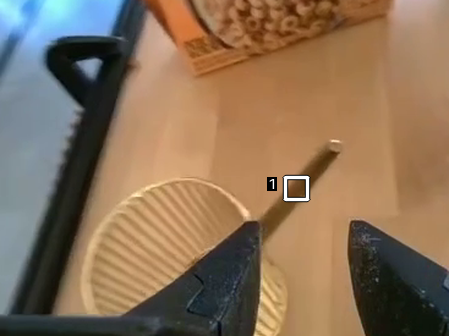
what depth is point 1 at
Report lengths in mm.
289 mm.
